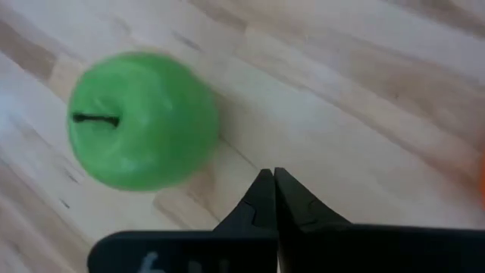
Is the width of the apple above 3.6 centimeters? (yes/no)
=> yes
